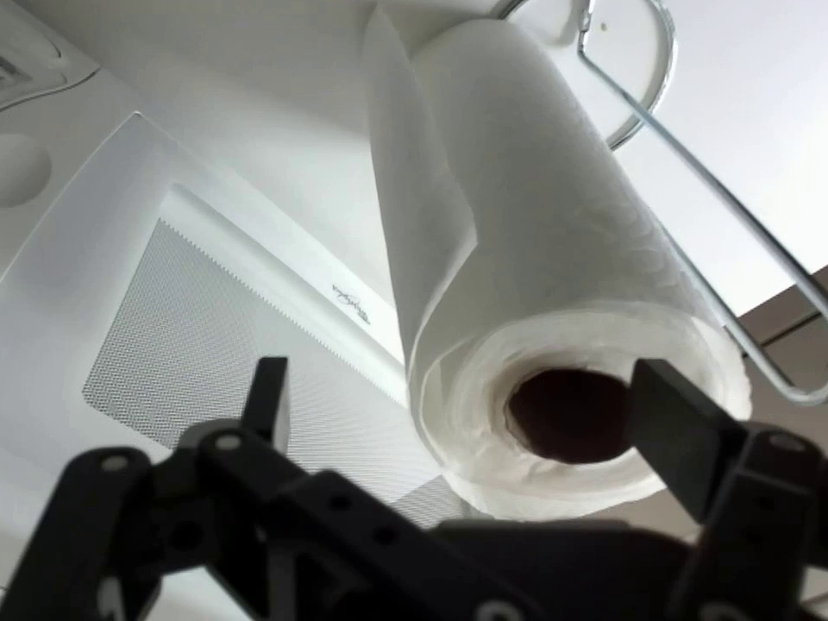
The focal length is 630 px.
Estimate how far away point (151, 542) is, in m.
0.111
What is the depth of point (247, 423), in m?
0.124
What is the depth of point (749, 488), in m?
0.095
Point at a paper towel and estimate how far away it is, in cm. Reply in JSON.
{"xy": [544, 285], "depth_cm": 17.9}
